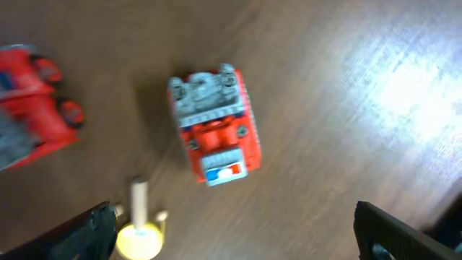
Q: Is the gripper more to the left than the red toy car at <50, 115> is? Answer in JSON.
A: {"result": false}
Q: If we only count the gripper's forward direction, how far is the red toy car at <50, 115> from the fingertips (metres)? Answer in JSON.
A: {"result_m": 0.113}
